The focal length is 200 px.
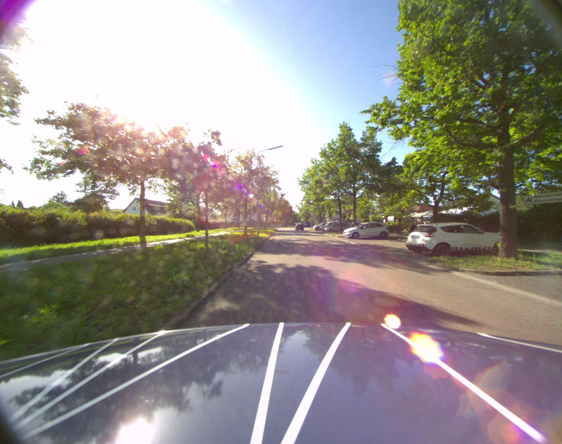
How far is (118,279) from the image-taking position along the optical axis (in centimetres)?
514

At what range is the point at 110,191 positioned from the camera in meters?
13.9

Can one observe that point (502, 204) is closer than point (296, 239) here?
Yes

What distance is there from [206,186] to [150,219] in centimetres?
1643

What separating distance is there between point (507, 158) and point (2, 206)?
29.6 meters

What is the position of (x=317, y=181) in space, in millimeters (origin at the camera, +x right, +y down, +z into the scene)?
(3971, -4797, 22397)

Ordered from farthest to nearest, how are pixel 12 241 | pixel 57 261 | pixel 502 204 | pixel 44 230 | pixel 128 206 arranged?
pixel 128 206, pixel 44 230, pixel 12 241, pixel 57 261, pixel 502 204

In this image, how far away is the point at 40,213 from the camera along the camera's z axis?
13801mm

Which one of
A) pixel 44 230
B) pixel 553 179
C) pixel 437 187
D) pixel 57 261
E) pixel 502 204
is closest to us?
pixel 502 204

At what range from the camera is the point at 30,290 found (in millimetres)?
4021

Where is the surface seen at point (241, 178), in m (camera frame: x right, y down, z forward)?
(-3.81, -4.27, 18.44)

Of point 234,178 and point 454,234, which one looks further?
point 234,178

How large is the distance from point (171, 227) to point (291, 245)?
59.1ft

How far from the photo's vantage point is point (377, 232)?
62.0 feet

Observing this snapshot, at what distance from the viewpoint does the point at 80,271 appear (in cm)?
549

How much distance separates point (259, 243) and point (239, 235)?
804 cm

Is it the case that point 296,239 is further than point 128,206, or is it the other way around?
point 128,206

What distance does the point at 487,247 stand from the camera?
8589 mm

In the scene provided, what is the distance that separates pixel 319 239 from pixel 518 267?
13.5 metres

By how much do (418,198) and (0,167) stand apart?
37.6m

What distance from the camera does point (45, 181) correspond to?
501 inches

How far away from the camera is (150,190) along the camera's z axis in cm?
2009

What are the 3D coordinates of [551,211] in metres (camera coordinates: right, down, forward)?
(15.26, -0.70, 11.16)
